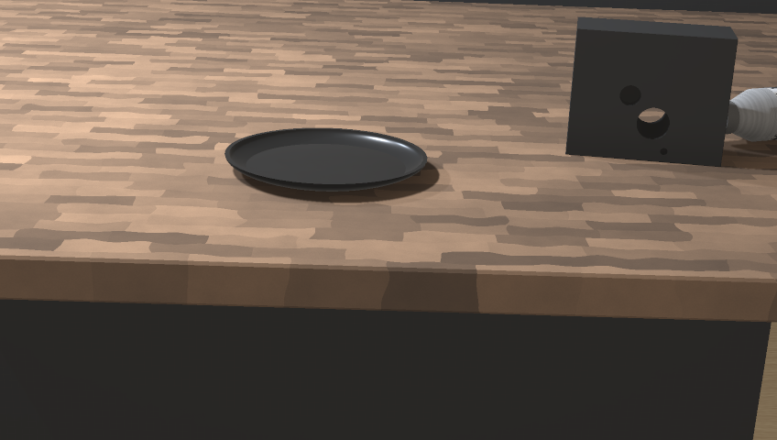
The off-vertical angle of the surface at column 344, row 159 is 90°.
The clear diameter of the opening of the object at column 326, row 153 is 15.3 centimeters.
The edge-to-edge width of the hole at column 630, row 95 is 1.7 centimeters.
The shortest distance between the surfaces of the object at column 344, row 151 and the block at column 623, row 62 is 13.3 centimeters.
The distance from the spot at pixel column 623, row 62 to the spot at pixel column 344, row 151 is 24.2 centimeters.
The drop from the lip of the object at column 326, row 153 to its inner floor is 1.0 centimeters.
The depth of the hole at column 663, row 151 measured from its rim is 1.1 centimeters.
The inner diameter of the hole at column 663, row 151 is 0.6 centimeters.
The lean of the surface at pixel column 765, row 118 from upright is 6°.
